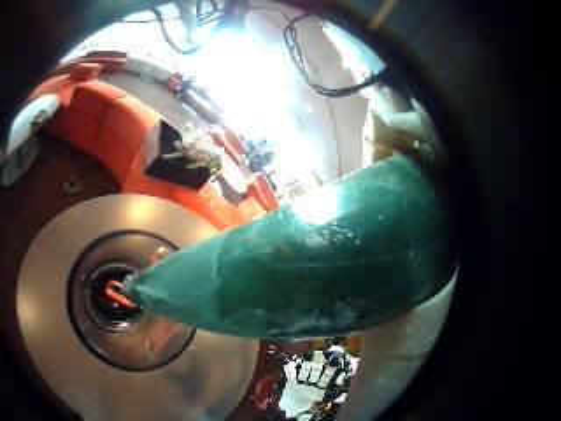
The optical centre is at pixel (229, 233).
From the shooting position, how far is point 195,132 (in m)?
0.734

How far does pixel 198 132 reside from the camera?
2.413ft

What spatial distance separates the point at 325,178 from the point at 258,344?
555.4 centimetres

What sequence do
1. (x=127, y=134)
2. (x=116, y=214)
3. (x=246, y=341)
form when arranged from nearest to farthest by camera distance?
(x=116, y=214)
(x=246, y=341)
(x=127, y=134)

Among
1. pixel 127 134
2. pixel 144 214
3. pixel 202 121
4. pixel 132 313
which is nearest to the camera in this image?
pixel 132 313

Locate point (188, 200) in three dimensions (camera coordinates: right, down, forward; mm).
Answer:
(-227, -190, 728)

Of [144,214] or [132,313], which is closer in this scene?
[132,313]

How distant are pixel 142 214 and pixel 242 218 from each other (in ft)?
4.890

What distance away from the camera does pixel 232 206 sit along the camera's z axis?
1659mm

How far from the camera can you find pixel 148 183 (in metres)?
0.565

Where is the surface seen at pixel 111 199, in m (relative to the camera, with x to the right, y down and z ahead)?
(-0.321, -0.096, 0.279)

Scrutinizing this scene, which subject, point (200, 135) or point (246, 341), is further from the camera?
point (200, 135)

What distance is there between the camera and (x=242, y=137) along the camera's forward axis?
14.131 ft

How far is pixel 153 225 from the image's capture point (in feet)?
1.208

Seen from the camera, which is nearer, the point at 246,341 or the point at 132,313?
the point at 132,313

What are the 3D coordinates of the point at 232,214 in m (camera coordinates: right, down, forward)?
(0.053, -0.229, 1.574)

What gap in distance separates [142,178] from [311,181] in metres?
5.492

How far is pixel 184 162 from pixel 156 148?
313 mm

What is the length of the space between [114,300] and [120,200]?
27.4 cm

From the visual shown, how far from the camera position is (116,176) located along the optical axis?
2.754 ft

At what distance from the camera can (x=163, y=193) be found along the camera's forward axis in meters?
0.630

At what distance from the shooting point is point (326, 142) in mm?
2963

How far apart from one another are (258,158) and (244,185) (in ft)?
11.819
